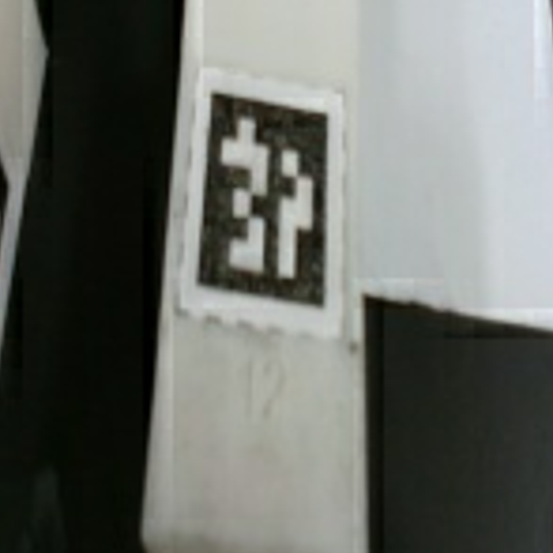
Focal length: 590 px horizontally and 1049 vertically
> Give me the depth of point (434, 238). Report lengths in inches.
5.0 inches.
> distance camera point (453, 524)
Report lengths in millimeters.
114 millimeters.
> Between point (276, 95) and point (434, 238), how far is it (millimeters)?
47 millimeters.
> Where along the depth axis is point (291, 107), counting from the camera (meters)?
0.097 meters.
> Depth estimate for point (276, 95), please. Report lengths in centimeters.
9.8 centimeters.
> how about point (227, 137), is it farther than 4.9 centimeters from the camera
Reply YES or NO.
YES.
